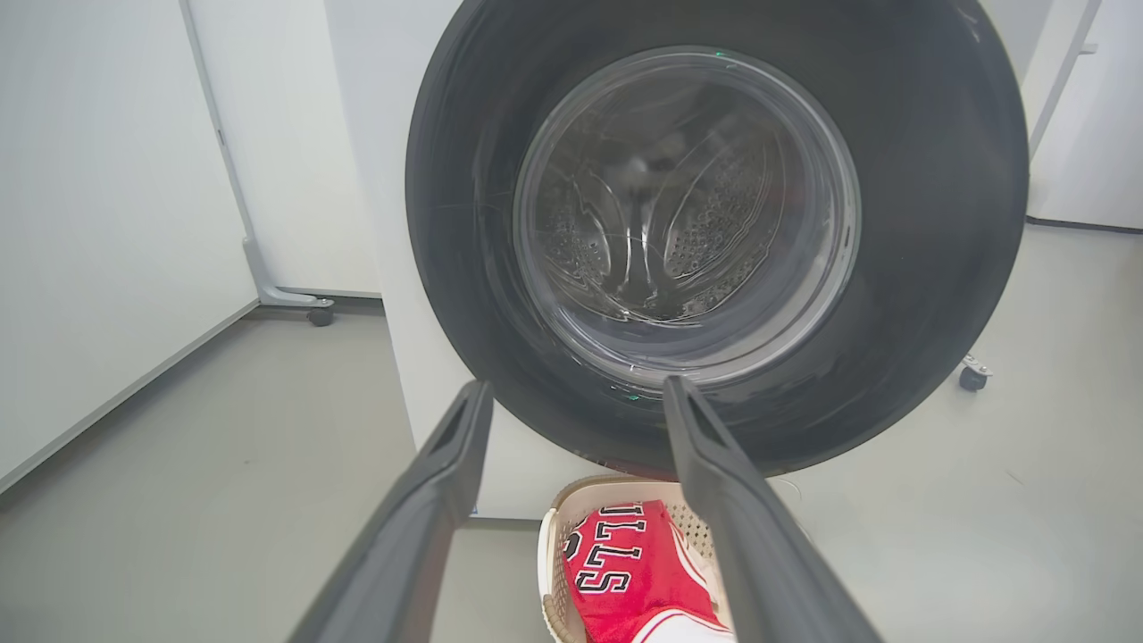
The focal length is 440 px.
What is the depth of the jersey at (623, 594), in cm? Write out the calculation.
Real size ~ 14.4 cm
Opposite edges: (579, 614), (696, 562)
Size in pixels = sqrt((696 - 579)**2 + (614 - 562)**2) = 128 px
Depth = focal length * real size / size in pixels = 440 * 14.4 / 128 = 49.5 cm
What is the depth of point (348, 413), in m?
0.851
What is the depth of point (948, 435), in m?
0.855
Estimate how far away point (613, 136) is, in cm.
41.4
